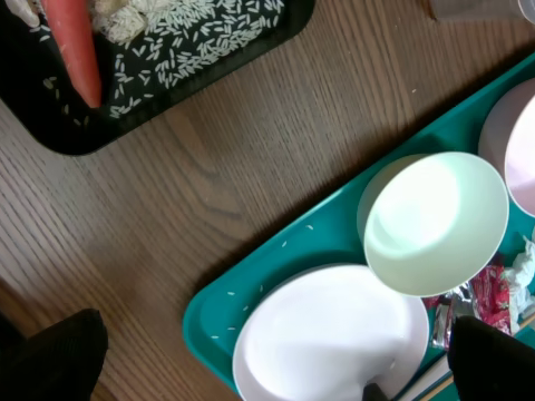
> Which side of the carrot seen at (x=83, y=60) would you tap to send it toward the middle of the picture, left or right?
left
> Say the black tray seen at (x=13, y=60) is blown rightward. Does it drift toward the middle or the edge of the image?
the middle
